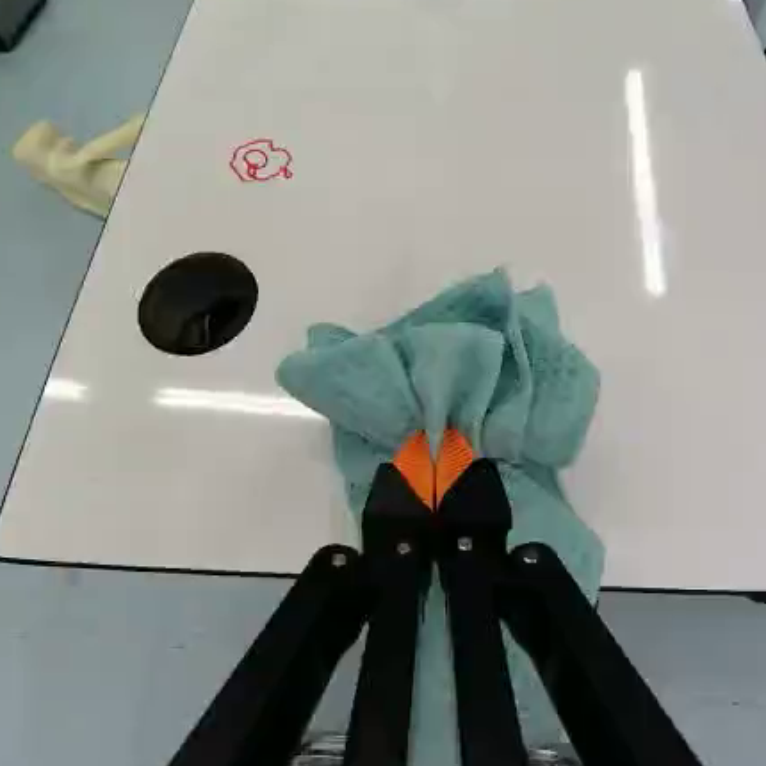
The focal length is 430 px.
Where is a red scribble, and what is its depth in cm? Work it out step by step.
Location: (259, 161)
Edge pixels: (232, 160), (291, 160)
Size in pixels = 291 - 232 = 59 px
Physical size ≈ 5.3 cm
Distance = focal length * physical size / size in pixels = 430 * 5.3 / 59 = 38.6 cm
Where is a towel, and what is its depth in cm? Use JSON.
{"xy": [480, 362], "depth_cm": 18.6}
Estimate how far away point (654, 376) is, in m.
0.30
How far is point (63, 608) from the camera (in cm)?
91.9
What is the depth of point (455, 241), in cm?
34.1
